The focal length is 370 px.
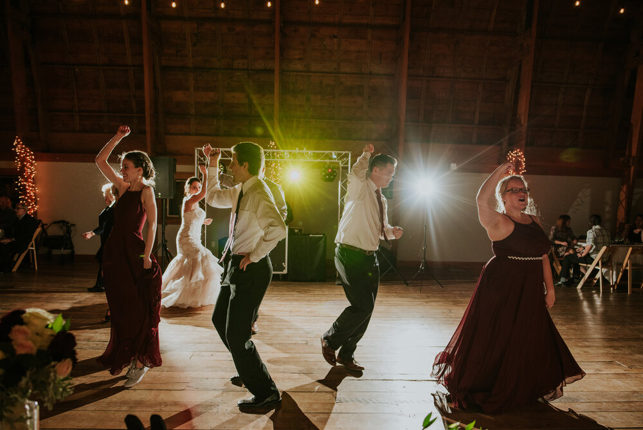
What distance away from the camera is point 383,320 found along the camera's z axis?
4.63 metres

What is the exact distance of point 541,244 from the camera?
2.54 m

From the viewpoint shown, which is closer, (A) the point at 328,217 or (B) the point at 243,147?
(B) the point at 243,147

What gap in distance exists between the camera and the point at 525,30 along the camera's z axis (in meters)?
8.32

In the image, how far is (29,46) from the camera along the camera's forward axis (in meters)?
8.33

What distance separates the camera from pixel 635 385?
3061mm

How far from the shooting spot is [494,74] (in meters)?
8.98

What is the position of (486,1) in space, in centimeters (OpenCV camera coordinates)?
(369, -476, 833)

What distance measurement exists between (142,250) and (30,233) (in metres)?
5.91

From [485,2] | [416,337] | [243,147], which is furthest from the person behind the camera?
[485,2]

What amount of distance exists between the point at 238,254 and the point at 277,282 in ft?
15.4

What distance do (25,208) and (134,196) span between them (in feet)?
20.0

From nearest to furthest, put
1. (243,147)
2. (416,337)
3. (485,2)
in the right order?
(243,147) → (416,337) → (485,2)

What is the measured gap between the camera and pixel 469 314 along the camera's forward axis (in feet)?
8.66

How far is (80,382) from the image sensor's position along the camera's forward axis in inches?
112

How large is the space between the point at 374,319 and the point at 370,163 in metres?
2.31

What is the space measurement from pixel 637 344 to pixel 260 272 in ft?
14.1

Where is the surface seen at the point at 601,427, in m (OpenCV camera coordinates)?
(1.82, 1.38, 2.43)

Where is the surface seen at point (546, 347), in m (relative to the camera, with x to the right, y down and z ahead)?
(1.54, 0.90, 2.55)

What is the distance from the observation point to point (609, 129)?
30.8 ft

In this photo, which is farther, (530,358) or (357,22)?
(357,22)

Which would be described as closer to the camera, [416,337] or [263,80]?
[416,337]

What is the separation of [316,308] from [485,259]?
6.04 m
